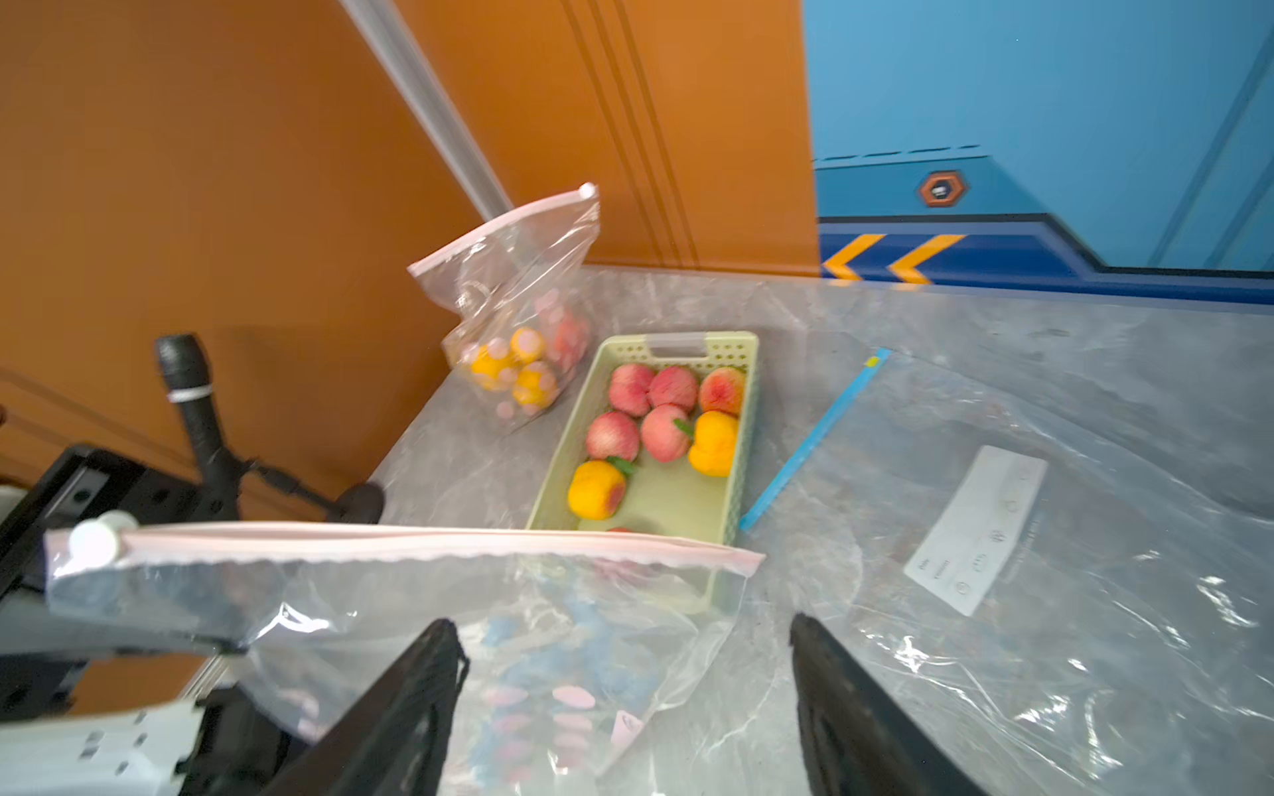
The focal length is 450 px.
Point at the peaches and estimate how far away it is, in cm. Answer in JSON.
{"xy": [631, 387], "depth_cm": 57.9}
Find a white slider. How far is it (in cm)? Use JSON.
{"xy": [96, 544], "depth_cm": 16.4}
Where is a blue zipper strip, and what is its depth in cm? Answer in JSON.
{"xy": [807, 448], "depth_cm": 49.5}
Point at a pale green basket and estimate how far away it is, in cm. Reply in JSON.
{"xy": [750, 373], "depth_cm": 49.8}
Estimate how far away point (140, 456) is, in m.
0.57
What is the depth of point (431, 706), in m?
0.08
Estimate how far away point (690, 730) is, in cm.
39.3
